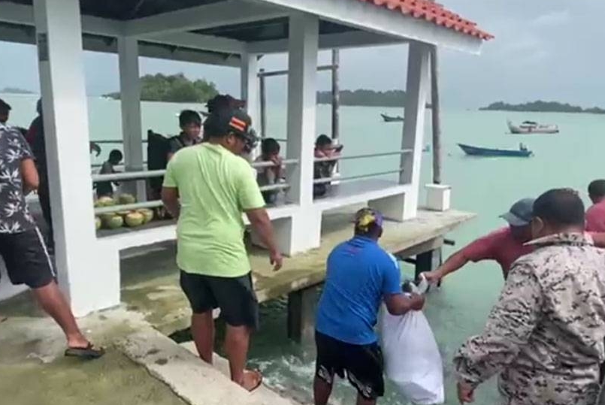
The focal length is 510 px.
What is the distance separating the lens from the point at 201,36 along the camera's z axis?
7.73 m

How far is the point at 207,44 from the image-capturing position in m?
7.89

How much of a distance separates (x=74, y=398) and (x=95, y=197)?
3.58m

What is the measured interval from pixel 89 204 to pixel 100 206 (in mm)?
1021

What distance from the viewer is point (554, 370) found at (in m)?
2.05

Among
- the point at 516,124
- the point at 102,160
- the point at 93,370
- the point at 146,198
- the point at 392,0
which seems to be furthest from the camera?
the point at 516,124

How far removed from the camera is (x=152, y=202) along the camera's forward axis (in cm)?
436

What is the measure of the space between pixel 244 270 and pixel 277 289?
1963 mm

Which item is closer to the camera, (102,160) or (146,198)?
(146,198)

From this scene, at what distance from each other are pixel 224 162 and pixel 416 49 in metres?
4.92

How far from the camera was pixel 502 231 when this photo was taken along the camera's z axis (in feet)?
10.8

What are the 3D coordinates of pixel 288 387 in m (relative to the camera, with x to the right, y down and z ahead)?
(-0.12, 1.64, 4.51)

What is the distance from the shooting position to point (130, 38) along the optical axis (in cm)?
689

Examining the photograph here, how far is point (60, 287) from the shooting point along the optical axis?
3.78 m

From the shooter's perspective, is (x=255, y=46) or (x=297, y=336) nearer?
(x=297, y=336)

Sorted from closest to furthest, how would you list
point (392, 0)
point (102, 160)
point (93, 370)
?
point (93, 370)
point (392, 0)
point (102, 160)

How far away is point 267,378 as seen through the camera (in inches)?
194

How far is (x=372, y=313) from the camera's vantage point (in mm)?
3048

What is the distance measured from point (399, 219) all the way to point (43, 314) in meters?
5.02

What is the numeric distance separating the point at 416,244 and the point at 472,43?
2.81m

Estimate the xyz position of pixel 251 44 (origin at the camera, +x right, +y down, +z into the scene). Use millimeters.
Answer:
(-845, -2610, 8469)

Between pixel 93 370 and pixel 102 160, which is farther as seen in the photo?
pixel 102 160

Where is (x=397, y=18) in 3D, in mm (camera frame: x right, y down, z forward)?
(1044, -2013, 5589)
